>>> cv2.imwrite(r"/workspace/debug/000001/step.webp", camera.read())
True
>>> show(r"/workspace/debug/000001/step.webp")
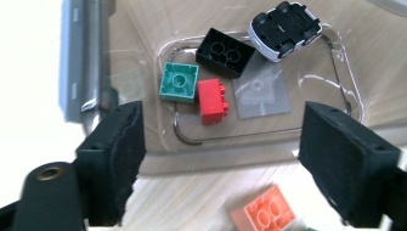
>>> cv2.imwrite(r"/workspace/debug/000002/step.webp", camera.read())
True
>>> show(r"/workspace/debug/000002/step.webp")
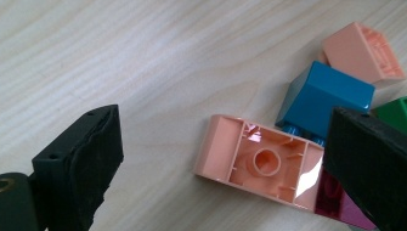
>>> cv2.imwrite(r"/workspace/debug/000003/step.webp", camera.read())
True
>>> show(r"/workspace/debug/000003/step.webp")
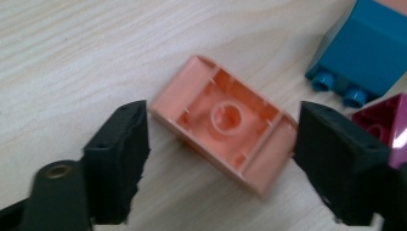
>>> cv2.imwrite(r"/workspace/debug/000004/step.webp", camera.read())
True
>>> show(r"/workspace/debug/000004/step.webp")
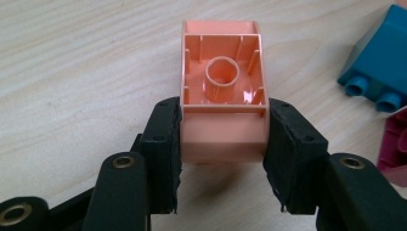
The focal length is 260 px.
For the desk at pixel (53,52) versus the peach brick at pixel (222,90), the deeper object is the desk.
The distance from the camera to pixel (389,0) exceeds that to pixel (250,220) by 4.6 cm.
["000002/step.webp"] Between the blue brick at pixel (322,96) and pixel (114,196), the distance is 11.7 cm.
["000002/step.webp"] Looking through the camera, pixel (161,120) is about 15.0 cm away.
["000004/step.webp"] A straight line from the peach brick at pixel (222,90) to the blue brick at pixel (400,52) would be 8.4 cm long.
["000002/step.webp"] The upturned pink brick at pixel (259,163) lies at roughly 13.0 cm from the camera.
